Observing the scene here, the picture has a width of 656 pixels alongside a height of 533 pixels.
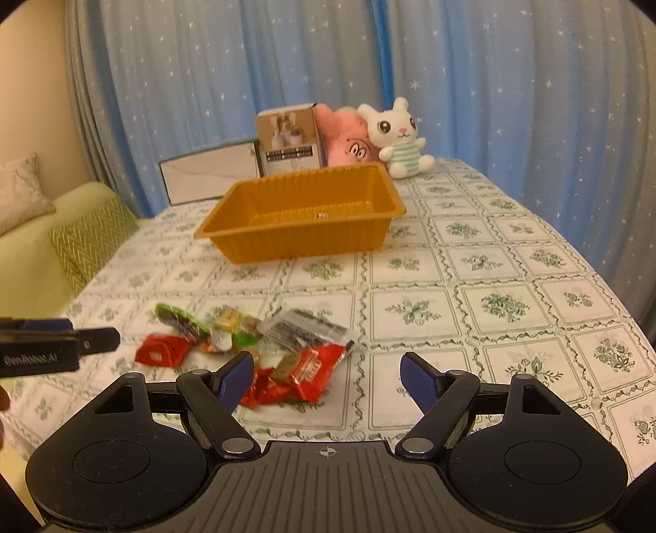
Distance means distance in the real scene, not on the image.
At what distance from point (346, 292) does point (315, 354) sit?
12.8cm

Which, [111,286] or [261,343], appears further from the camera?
[111,286]

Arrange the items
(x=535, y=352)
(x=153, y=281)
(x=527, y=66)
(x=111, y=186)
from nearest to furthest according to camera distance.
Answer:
1. (x=535, y=352)
2. (x=153, y=281)
3. (x=527, y=66)
4. (x=111, y=186)

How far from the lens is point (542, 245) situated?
1.180 feet

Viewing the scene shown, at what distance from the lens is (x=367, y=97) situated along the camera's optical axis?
73.0cm

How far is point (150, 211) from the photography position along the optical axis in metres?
1.352

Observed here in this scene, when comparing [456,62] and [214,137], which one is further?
[214,137]

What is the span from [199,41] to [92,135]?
84.7 centimetres

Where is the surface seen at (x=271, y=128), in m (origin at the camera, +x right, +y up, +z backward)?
(-0.129, 0.351, -0.622)

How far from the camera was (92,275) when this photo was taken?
0.995 meters

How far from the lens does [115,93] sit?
3.268 ft

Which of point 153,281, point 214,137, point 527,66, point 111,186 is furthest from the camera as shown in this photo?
point 111,186

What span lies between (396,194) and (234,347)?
27.6 centimetres

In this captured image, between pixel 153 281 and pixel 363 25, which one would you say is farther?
pixel 363 25

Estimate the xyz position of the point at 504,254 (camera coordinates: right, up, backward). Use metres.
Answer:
(0.232, 0.038, -0.356)

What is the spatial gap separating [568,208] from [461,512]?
1.059 metres

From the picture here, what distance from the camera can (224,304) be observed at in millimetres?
350

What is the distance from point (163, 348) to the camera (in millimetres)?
267

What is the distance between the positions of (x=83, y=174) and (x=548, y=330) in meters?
1.995

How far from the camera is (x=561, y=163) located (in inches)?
25.69

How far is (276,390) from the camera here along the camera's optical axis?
0.224 m

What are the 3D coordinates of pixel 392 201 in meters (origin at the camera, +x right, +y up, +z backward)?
(0.081, 0.105, -0.374)

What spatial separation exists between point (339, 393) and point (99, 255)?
1.267 m
